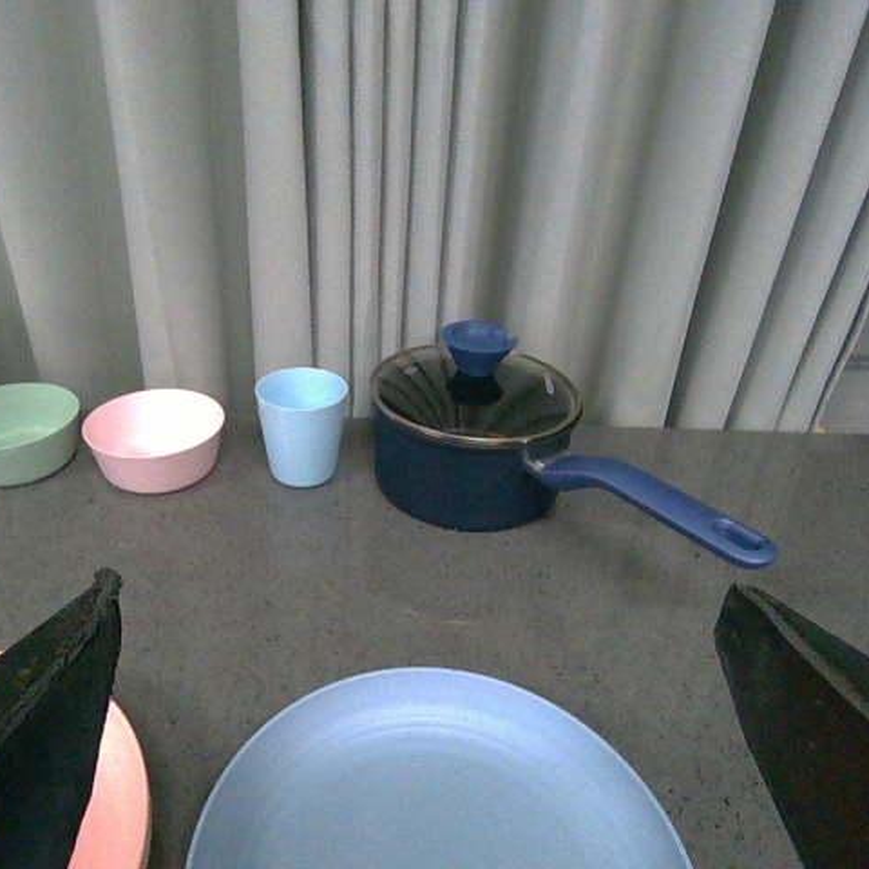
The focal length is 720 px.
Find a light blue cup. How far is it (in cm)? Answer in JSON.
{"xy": [306, 442], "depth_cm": 58.1}
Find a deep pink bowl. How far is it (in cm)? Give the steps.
Position in the image: (154, 439)
Edges: (85, 441), (218, 441)
Size in the image = 218 − 85 = 133 px
True size ≈ 11.1 cm
Distance from the camera = focal length × true size ÷ size in the image = 720 × 11.1 ÷ 133 = 60.1 cm
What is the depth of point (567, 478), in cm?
49.4
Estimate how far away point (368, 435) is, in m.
0.679
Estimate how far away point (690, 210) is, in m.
0.592
